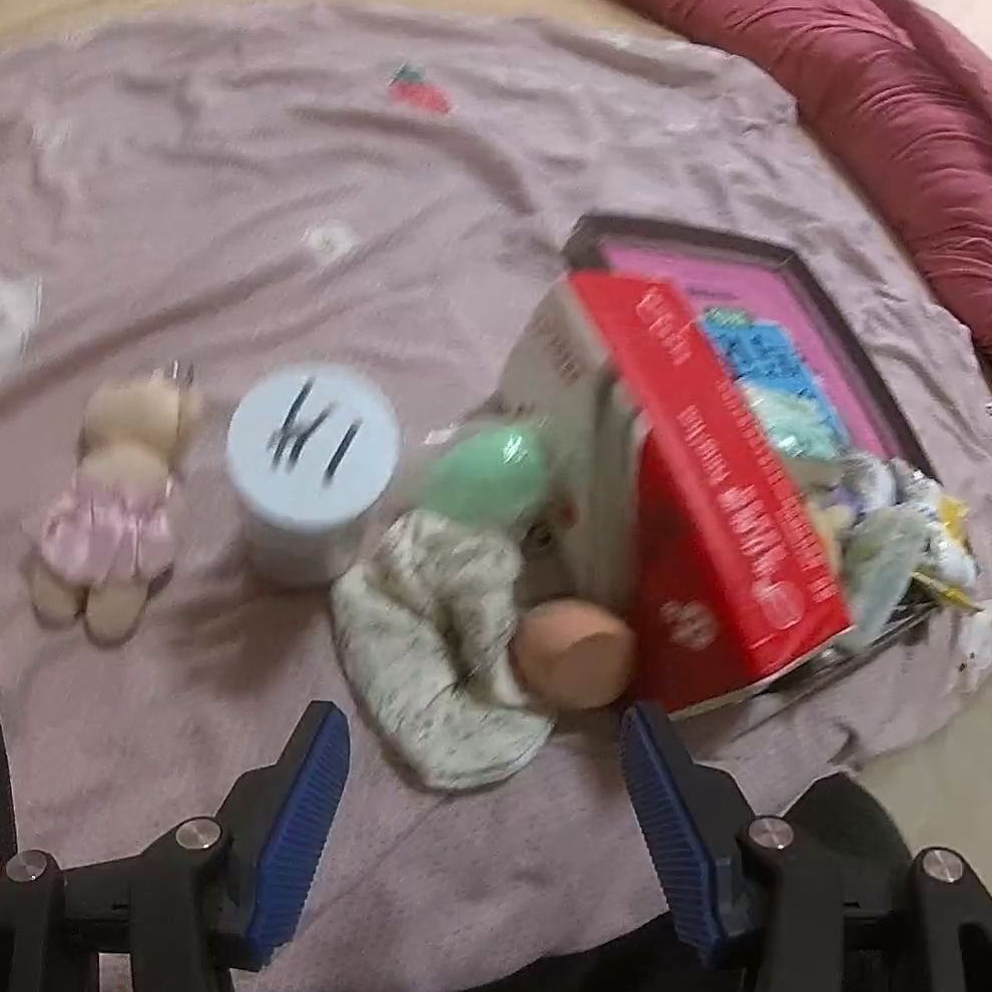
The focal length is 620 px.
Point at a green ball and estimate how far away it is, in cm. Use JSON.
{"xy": [491, 472], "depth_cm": 24.2}
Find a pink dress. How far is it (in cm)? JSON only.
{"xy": [111, 505], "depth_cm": 20.3}
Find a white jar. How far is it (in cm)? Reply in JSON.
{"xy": [313, 475], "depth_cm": 16.3}
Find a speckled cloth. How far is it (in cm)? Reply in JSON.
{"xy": [431, 641], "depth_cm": 23.6}
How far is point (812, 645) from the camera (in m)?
0.200
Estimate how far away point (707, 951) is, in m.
0.062
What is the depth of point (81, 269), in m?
0.270
